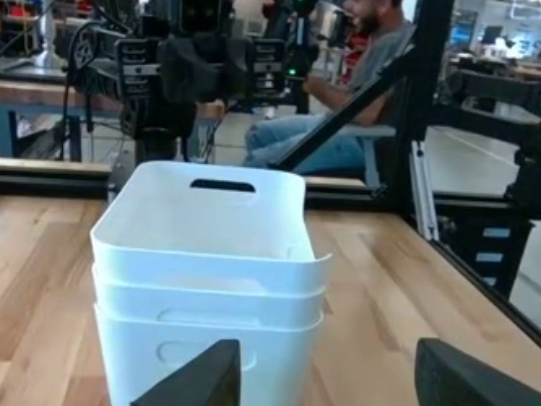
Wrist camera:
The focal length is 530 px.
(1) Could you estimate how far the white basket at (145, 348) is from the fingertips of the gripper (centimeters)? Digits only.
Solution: 21.6
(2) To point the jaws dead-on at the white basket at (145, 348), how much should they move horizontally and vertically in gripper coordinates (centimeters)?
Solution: left by 9.3, then down by 8.8
